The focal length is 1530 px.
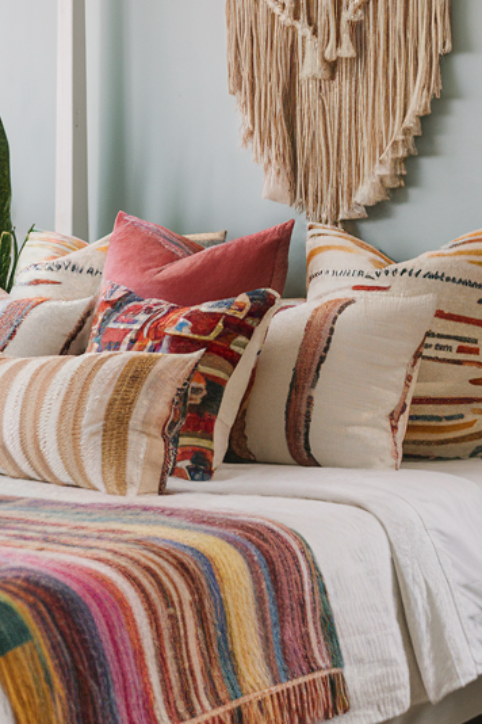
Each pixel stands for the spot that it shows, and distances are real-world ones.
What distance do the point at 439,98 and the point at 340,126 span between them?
261 mm

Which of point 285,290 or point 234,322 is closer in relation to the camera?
point 234,322

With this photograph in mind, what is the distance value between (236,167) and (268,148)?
0.18 m

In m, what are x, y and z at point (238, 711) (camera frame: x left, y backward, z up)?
(0.00, -2.14, -0.49)

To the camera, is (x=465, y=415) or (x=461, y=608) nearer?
(x=461, y=608)

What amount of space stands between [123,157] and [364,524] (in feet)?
6.60

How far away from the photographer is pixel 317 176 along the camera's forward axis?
12.5 ft

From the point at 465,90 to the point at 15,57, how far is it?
151 cm

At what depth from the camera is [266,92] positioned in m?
3.87

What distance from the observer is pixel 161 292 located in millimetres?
3357

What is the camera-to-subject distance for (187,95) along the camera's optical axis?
4130 millimetres

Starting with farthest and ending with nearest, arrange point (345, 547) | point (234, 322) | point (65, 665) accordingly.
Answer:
point (234, 322) > point (345, 547) > point (65, 665)

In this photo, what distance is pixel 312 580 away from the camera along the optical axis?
235 cm

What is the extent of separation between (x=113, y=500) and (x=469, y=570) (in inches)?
24.9

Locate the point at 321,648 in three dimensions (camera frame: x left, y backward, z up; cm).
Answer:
(-12, -233, -44)

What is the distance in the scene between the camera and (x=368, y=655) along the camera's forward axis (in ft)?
7.95

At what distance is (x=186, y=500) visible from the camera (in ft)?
8.60

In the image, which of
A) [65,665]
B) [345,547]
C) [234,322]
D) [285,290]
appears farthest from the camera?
[285,290]

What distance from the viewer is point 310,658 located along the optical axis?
2306mm

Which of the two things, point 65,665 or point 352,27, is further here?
point 352,27

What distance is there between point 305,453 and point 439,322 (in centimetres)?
46

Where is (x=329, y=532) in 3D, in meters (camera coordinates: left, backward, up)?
(-0.14, -2.45, -0.27)

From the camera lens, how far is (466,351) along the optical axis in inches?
125
